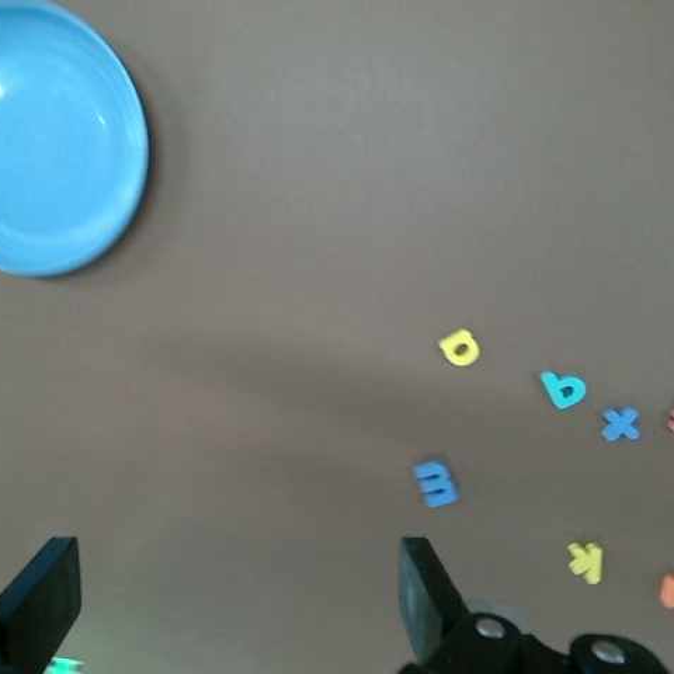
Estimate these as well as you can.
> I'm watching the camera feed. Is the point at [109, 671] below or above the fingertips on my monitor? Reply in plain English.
The point at [109, 671] appears below the fingertips in the shot.
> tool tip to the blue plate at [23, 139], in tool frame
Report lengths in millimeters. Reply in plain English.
189 millimeters to the left, 199 millimeters up and 279 millimeters forward, gripper frame.
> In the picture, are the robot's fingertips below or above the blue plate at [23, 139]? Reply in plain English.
The robot's fingertips appear below the blue plate at [23, 139] in the picture.
